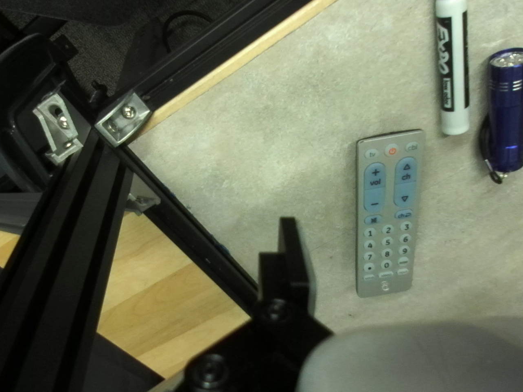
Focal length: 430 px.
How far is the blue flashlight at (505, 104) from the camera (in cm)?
31.4
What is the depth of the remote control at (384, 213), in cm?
33.8
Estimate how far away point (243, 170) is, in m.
0.33
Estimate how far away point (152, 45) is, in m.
1.02
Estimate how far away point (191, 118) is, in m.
0.30
